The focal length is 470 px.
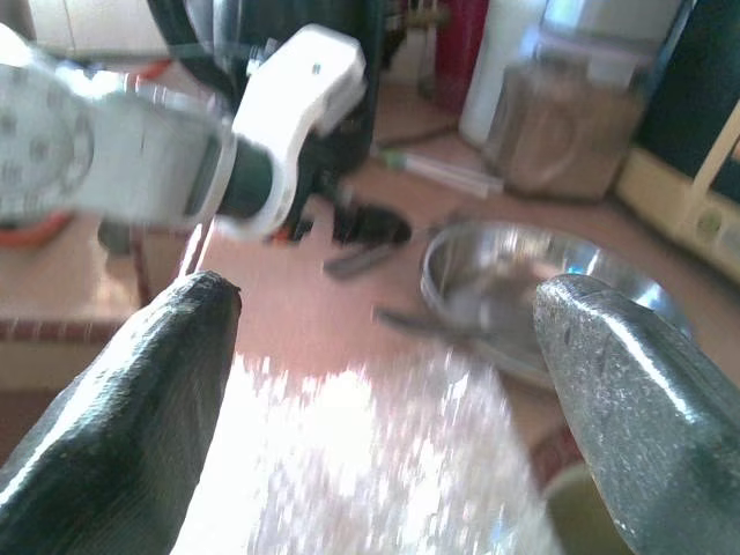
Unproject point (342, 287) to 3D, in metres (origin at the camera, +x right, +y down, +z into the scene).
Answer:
(-0.020, 0.012, 0.312)

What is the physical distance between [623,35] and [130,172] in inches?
16.34

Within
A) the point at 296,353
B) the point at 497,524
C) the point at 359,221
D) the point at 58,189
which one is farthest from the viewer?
the point at 359,221

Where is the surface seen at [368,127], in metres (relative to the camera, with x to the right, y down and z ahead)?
(-0.003, -0.131, 0.428)

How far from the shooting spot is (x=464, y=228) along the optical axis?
1.043 feet

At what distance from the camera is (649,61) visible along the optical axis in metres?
0.394

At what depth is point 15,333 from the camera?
0.404 m

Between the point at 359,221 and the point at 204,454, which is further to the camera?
the point at 359,221

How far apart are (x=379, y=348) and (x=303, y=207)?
0.091 meters

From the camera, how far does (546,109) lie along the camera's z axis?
42.2 cm

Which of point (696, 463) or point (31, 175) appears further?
point (31, 175)

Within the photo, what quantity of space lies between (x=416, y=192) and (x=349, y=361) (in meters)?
0.245

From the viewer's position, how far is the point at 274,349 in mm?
256

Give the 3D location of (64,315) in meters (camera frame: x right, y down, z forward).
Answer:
(-0.282, 0.042, 0.417)

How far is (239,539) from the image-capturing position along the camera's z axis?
0.149 metres

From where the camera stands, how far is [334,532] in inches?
5.96

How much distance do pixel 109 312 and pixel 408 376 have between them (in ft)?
1.135

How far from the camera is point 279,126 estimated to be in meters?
0.233

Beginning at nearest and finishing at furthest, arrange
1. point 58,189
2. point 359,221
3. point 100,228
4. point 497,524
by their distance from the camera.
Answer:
point 497,524, point 58,189, point 359,221, point 100,228

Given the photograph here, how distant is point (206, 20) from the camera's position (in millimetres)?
362

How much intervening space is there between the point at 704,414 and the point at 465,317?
234mm

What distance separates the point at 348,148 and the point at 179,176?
245 millimetres

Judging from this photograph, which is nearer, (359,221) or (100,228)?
(359,221)
